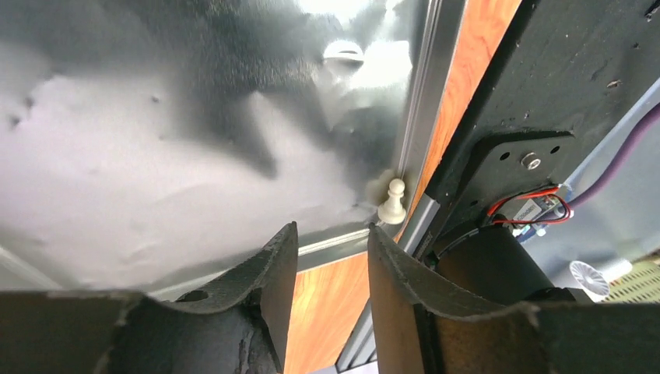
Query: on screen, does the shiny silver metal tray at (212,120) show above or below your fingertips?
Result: The shiny silver metal tray at (212,120) appears above the fingertips in the camera image.
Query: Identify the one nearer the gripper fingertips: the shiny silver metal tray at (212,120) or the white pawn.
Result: Between the shiny silver metal tray and the white pawn, the closer to the fingers is the white pawn.
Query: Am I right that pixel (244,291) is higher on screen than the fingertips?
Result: No.
